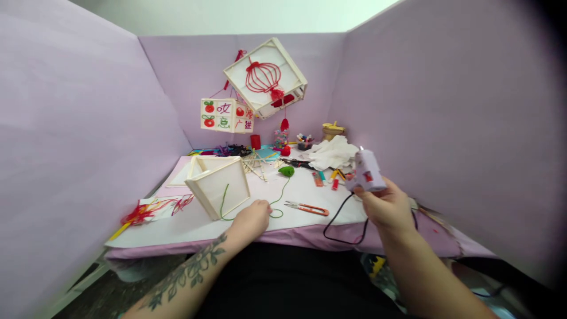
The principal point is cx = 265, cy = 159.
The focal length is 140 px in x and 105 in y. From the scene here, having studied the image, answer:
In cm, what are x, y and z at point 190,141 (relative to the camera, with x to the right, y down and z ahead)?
(-44.0, -13.9, 81.3)

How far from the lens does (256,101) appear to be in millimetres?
454

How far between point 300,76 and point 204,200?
0.527 metres

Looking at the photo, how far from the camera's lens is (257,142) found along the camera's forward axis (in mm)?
771

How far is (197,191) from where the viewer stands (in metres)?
0.289

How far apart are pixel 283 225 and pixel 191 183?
257mm

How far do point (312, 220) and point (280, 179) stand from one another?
20.5 centimetres

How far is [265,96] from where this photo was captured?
0.450m

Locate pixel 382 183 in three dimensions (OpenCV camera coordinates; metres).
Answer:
(0.176, 0.047, 0.209)

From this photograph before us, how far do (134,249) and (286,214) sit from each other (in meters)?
0.365

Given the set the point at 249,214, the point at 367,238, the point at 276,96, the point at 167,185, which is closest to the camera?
the point at 249,214

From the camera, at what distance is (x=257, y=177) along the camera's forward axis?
21.16 inches

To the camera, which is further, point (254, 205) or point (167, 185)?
point (167, 185)

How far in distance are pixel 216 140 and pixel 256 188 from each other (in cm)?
50.6

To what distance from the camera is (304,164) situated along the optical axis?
0.587m

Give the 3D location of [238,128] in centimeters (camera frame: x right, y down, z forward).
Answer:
(-10.6, -16.4, 55.6)

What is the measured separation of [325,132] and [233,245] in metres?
0.631

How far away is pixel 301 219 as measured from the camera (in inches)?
14.10

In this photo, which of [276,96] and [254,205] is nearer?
[254,205]

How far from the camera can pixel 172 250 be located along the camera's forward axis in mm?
320

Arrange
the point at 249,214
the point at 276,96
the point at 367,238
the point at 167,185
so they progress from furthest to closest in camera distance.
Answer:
the point at 167,185
the point at 276,96
the point at 367,238
the point at 249,214

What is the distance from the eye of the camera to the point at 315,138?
2.464 feet

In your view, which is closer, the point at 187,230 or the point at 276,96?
the point at 187,230
